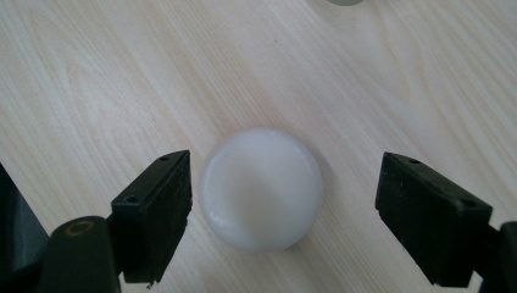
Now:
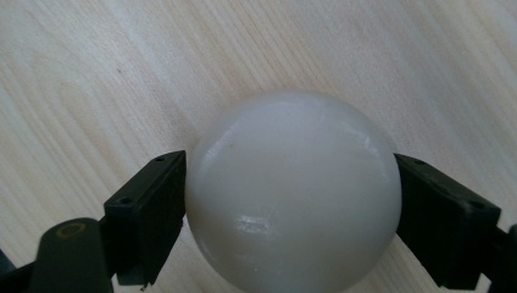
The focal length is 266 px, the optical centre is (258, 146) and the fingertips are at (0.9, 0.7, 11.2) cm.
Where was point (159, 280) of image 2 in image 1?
[174, 278]
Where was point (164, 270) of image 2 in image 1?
[177, 269]
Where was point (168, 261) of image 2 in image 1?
[177, 261]
